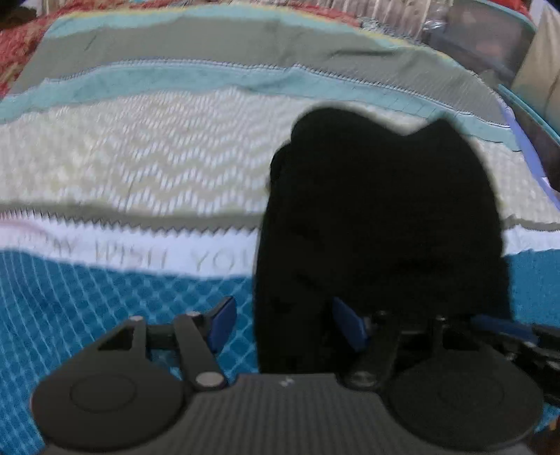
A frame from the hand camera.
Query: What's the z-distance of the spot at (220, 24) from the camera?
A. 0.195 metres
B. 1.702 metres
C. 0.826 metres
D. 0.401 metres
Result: D.
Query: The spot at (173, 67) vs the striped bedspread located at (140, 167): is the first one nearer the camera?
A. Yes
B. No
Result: B.
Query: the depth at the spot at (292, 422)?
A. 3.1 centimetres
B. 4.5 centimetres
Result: B.
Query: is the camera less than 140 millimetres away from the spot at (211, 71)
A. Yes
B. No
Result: B.
